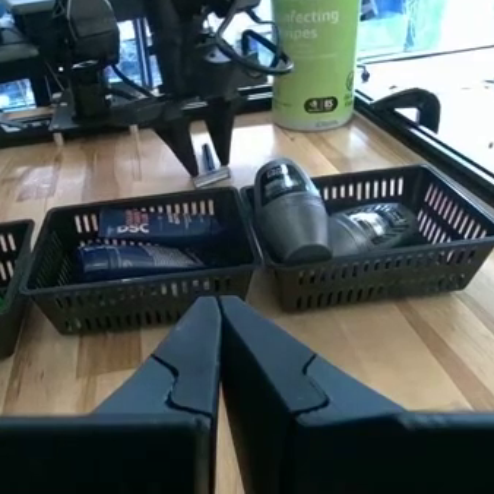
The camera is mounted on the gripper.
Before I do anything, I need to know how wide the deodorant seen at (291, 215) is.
0.046 m

